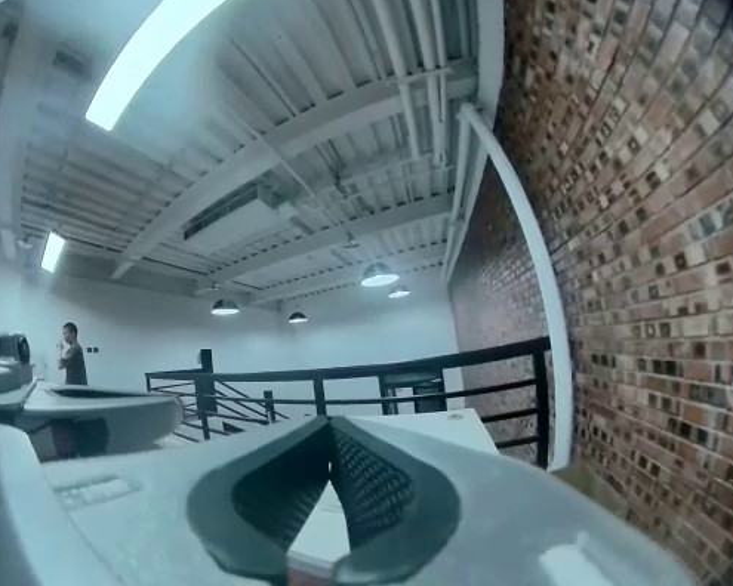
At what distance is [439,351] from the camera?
18.946ft

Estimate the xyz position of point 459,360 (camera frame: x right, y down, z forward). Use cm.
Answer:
(54.7, 38.3, 124.8)

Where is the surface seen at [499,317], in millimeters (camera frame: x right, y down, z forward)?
(1486, 257, 2362)

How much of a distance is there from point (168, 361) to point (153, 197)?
3330mm

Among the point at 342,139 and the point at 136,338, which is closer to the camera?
the point at 342,139

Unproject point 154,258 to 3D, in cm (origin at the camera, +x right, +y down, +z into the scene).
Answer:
(-370.5, -67.4, 291.5)

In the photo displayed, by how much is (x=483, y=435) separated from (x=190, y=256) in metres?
4.514

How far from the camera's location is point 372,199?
303.4 centimetres

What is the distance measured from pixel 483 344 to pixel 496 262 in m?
1.634

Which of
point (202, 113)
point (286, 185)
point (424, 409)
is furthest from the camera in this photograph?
point (424, 409)

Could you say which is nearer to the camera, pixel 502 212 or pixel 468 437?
pixel 468 437

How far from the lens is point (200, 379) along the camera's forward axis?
5.797 feet

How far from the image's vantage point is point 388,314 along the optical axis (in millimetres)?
6058

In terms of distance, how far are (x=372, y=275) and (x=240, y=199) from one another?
1786 mm

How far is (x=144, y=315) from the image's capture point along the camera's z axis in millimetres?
3034

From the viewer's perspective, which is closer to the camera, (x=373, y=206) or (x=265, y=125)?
(x=265, y=125)

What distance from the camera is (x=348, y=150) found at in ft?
6.874

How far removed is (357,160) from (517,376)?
2.718 m

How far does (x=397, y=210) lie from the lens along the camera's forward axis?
10.738 ft

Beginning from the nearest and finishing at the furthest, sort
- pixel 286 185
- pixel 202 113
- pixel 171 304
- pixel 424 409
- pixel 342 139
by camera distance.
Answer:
pixel 202 113 → pixel 342 139 → pixel 286 185 → pixel 171 304 → pixel 424 409

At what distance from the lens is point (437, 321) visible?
585.8cm

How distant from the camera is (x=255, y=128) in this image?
1554 mm

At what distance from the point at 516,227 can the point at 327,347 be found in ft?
18.172
